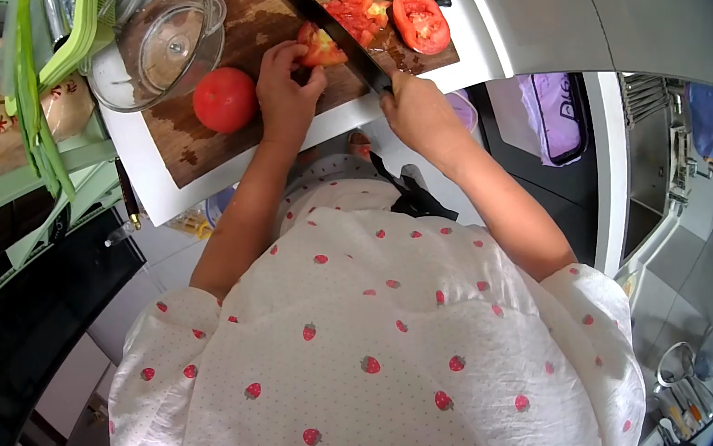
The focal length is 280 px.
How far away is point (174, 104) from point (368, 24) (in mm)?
281

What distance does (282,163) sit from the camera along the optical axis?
0.288 m

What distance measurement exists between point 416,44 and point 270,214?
267 mm

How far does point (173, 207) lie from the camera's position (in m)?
0.377

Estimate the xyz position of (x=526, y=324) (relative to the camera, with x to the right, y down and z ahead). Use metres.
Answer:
(0.115, 0.068, 0.156)

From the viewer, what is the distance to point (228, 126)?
11.87 inches

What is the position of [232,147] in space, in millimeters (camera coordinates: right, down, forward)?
(-166, -102, 346)

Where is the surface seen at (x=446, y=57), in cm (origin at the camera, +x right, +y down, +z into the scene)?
(12.7, -22.6, 33.0)

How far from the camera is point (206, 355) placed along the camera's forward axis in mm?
144

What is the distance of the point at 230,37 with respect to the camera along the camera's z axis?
0.286 meters

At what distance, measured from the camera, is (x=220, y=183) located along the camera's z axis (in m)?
0.367

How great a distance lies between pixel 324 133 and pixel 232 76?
151mm

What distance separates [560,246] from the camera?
22.8cm

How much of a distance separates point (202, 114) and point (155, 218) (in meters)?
0.225

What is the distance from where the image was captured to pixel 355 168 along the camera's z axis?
0.676 meters

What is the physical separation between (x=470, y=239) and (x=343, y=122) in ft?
0.785

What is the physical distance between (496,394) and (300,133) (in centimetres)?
28.6

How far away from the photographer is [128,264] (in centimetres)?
111.7
